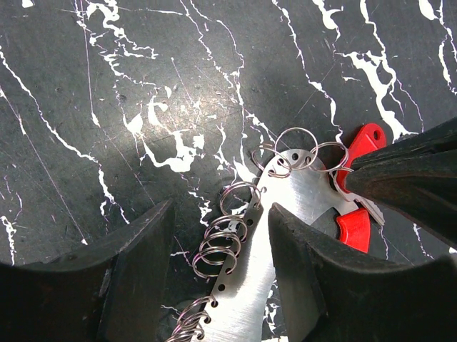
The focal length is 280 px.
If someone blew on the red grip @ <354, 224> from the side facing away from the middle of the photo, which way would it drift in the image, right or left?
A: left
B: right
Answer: A
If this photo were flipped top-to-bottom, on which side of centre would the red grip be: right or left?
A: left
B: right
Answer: B
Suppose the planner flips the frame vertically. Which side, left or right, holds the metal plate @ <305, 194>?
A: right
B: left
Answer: A
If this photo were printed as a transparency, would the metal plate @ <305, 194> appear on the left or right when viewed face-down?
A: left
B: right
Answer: A
